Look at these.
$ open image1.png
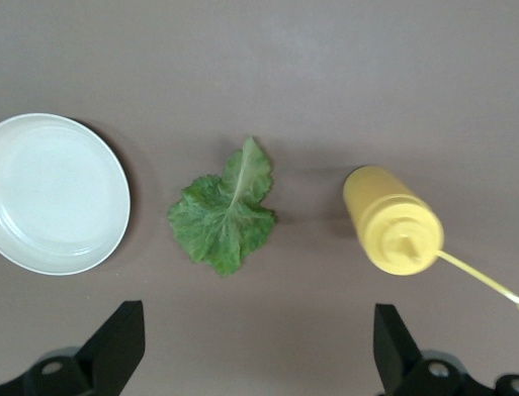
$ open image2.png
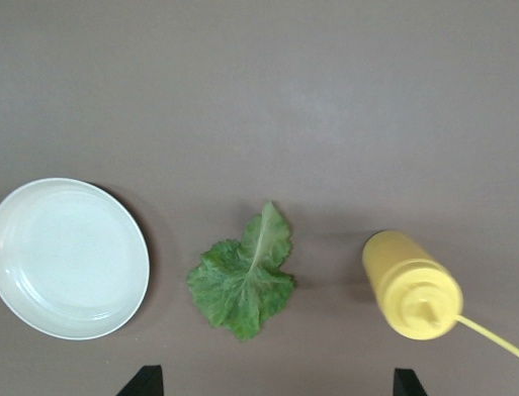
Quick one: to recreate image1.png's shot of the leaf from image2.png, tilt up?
no

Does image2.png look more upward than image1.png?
yes

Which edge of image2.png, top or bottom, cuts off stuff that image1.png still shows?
bottom

